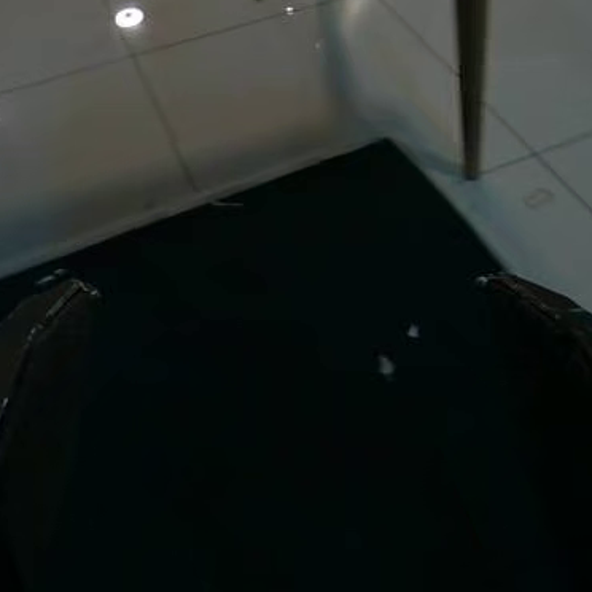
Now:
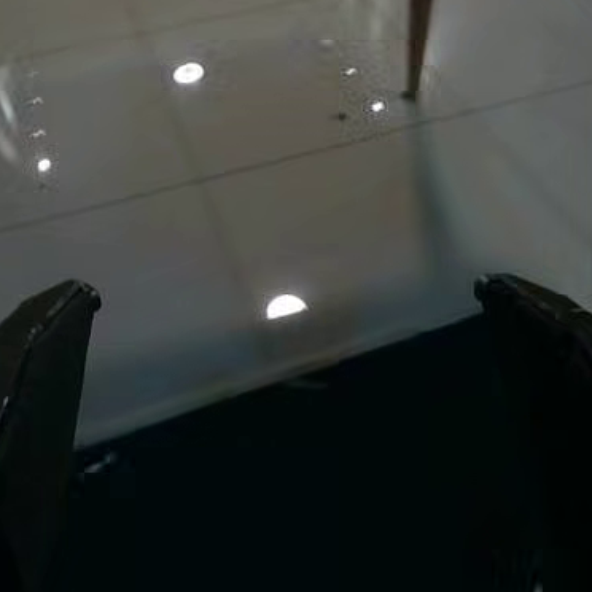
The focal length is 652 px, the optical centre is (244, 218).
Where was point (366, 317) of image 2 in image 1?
[278, 151]
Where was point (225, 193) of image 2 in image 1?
[153, 65]
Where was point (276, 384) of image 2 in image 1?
[201, 205]
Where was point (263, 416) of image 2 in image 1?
[191, 229]
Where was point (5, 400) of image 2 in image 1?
on the gripper
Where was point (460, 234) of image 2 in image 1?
[359, 84]
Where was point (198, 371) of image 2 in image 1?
[134, 201]
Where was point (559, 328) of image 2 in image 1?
on the gripper
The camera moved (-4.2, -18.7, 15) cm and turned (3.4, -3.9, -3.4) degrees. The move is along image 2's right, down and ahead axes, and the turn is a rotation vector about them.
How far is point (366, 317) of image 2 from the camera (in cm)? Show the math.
Match in image 1: (278, 151)
Lens distortion: small
With the camera's turn undone = (278, 151) rotated by (-3.4, 3.9, 3.4) degrees = (325, 193)
Parallax in y = 193 - 317 = -124 px
Pixels from centre = 193 - 218 = -25 px
Depth = (focal length * move down - pixels from centre * move ahead) / parallax = (652 * (-18.7) - (-25) * 15) / (-124) = (-12192.4 - (-375)) / (-124) = -11817.4 / (-124) = 95.3 cm
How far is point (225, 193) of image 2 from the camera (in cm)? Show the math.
Match in image 1: (153, 65)
Lens distortion: small
With the camera's turn undone = (153, 65) rotated by (-3.4, 3.9, 3.4) degrees = (207, 102)
Parallax in y = 102 - 193 = -91 px
Pixels from centre = 102 - 218 = -116 px
Depth = (focal length * move down - pixels from centre * move ahead) / parallax = (652 * (-18.7) - (-116) * 15) / (-91) = (-12192.4 - (-1740)) / (-91) = -10452.4 / (-91) = 114.9 cm
